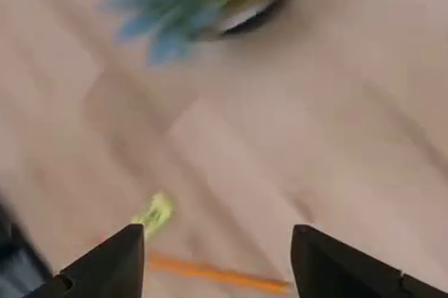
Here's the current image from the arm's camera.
1. If you were moving the yellow eraser near (153, 214) instead, would you move it right or left, as the camera sees it, to put it dead centre?
1. right
2. left
1
2. If the picture were flipped upside down, would the yellow eraser near (153, 214) be below the orange pencil near (217, 273)?
1. yes
2. no
1
